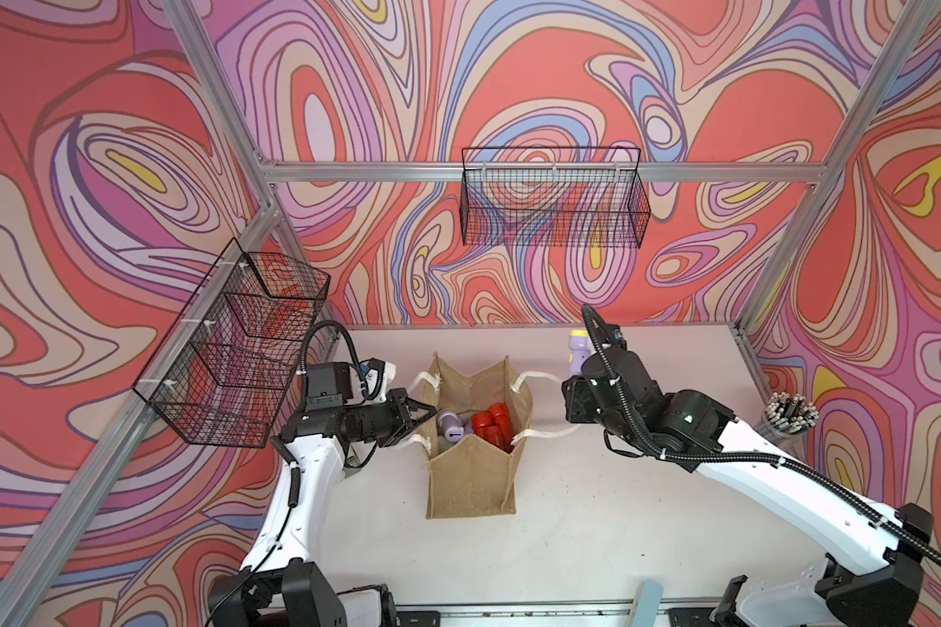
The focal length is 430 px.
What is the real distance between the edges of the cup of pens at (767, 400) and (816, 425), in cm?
9.8
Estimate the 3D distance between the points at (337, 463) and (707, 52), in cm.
92.2
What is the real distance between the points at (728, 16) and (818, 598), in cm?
89.6
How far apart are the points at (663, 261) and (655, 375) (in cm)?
29.4
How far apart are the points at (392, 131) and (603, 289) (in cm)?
63.0
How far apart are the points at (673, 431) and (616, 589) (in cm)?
47.8
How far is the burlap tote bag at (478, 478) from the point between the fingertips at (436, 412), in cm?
14.8
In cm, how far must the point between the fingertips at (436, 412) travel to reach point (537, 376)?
20.0
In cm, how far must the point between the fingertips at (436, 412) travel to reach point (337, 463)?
25.2
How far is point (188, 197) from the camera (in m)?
0.733
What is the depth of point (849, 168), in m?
0.873
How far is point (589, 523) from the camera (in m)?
0.883
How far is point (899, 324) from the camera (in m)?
0.751
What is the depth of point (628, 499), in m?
0.910
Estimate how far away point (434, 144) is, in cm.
89.1
